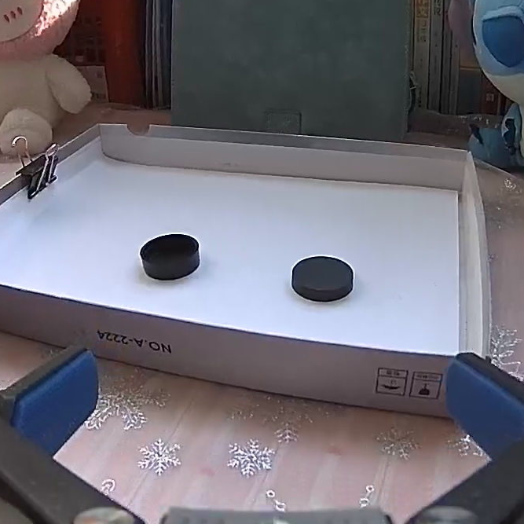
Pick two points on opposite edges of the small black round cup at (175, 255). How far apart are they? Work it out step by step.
Real size: about 3.3 cm
Endpoints: (141, 263), (199, 251)
Size in pixels = sqrt((199 - 141)^2 + (263 - 251)^2) = 59 px
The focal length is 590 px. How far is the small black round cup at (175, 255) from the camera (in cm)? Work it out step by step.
Depth = focal length * real size / size in pixels = 590 * 3.3 / 59 = 33.0 cm
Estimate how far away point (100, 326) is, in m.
0.254
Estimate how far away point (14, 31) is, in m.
0.470
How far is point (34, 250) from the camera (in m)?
0.352
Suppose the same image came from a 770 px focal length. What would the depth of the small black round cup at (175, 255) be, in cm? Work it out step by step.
Depth = focal length * real size / size in pixels = 770 * 3.3 / 59 = 43.1 cm
